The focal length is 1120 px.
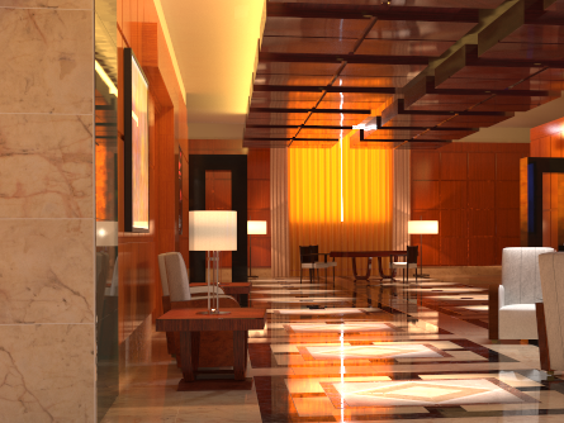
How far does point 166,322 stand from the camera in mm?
7707

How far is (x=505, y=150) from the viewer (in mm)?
31357

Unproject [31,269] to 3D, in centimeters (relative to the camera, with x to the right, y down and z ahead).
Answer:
(-141, 33, 659)

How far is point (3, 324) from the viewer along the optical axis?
6576 mm

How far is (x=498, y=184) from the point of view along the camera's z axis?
31322mm

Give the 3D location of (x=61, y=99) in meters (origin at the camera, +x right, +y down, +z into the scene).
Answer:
(-1.24, -0.64, 6.62)

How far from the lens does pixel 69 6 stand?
6.63 m

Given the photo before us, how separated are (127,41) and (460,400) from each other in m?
4.18

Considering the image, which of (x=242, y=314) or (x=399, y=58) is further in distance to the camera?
(x=399, y=58)

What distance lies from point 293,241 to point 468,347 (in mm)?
20185

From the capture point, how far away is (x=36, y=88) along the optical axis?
6.62 meters

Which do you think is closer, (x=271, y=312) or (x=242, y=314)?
(x=242, y=314)

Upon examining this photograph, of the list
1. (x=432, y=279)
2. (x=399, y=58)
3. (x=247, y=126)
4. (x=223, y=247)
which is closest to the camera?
(x=223, y=247)

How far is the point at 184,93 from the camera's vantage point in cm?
2384

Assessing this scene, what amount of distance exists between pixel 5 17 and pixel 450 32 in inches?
252

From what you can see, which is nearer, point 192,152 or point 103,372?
point 103,372

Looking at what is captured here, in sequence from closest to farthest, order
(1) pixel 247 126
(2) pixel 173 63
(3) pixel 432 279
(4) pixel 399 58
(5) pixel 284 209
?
1. (4) pixel 399 58
2. (2) pixel 173 63
3. (1) pixel 247 126
4. (3) pixel 432 279
5. (5) pixel 284 209

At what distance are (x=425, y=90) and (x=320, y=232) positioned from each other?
1391 centimetres

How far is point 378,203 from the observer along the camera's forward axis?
31.1m

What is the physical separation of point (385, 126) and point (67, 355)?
53.1 feet

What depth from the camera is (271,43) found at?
12915 millimetres

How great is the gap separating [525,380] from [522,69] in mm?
7157

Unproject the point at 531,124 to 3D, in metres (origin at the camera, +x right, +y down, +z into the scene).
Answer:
(6.89, -2.42, 30.61)
